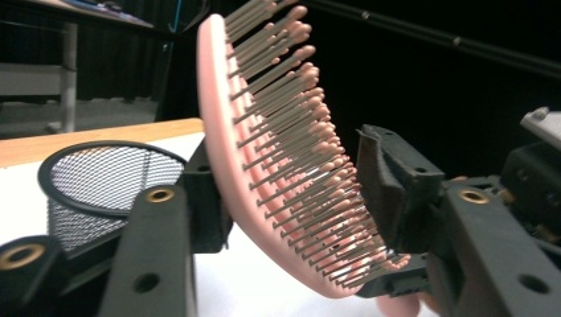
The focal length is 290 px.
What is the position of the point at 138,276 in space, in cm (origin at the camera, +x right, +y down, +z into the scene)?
(-2.5, 2.1, 5.1)

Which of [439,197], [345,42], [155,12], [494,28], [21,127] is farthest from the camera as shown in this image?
[155,12]

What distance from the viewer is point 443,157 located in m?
1.078

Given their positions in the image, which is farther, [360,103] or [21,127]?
[21,127]

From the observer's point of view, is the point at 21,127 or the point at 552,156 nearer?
the point at 552,156

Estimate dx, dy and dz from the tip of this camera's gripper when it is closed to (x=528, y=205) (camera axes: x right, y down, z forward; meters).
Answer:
(0.133, 0.025, 0.052)

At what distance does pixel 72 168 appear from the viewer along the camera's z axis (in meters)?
0.184

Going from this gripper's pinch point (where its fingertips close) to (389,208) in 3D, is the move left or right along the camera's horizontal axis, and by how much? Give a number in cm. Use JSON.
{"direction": "right", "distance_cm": 2.4}

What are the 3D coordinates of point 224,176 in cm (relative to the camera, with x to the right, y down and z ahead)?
(-1.5, 0.5, 7.7)

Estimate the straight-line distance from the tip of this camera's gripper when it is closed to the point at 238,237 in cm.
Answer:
22.4

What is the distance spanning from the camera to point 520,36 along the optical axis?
3.010 ft

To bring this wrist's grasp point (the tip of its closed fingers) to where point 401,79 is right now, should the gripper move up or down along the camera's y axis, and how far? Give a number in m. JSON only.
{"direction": "up", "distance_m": 0.303}

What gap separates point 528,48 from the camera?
2.991 ft

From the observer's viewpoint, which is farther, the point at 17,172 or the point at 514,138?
the point at 514,138

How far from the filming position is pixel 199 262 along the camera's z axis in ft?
0.861

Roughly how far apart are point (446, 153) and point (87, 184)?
1.157 metres

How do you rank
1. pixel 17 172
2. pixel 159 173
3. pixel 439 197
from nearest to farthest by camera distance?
pixel 439 197, pixel 159 173, pixel 17 172

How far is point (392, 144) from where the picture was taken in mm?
98

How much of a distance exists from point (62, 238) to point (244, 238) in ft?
0.579

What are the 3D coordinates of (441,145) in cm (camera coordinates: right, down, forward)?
(60.4, -4.8, 107.4)

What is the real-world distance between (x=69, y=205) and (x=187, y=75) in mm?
1390

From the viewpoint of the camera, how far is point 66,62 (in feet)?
4.695

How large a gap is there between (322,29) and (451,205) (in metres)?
1.250

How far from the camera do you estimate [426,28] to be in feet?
3.376

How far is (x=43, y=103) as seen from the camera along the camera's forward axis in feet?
6.122

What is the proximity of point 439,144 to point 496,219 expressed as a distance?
1.151 meters

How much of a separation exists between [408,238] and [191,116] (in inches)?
59.61
